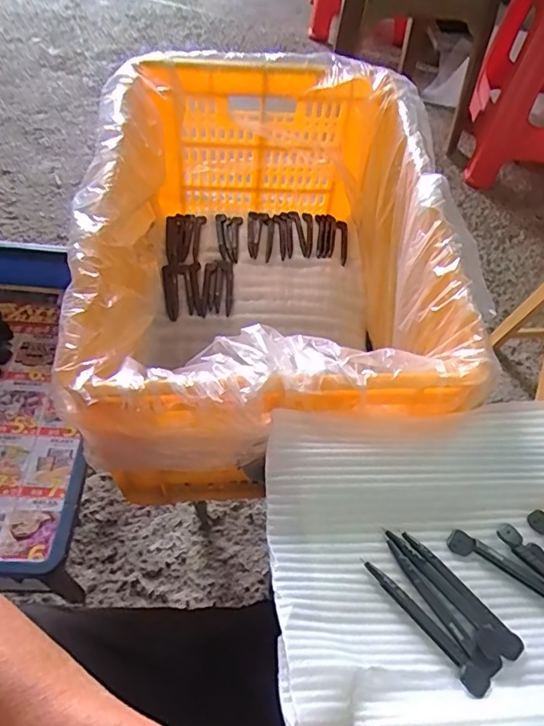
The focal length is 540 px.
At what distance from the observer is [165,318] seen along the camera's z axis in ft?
2.47

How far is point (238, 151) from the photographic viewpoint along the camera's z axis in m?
0.77

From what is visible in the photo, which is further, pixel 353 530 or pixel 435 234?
pixel 435 234

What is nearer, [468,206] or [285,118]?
[285,118]

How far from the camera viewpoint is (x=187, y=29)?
5.937 feet

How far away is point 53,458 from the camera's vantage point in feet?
2.10

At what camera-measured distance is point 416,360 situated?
0.44m

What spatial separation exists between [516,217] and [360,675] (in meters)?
1.36

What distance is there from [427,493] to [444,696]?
13.0 cm

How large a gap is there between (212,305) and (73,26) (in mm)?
1576

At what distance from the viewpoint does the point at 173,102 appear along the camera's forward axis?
68.0cm

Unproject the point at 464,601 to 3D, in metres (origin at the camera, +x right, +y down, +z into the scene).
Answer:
(0.128, 0.158, 0.360)

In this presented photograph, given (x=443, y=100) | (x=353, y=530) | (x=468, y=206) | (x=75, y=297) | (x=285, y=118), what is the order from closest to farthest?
(x=353, y=530) < (x=75, y=297) < (x=285, y=118) < (x=468, y=206) < (x=443, y=100)

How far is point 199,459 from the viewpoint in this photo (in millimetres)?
445

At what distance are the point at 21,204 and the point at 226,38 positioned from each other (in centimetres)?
102.3

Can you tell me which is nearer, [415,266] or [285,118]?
[415,266]

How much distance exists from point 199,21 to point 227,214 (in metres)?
1.46

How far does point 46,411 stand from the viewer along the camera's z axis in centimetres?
67.8

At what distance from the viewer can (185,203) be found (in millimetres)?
834

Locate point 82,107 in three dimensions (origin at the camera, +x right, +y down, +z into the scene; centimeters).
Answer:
(-53.8, -72.5, 154.0)

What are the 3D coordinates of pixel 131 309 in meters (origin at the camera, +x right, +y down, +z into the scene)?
(-0.136, -0.051, 0.524)

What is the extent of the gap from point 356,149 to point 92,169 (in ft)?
1.17

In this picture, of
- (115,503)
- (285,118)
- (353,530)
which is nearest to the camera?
(353,530)
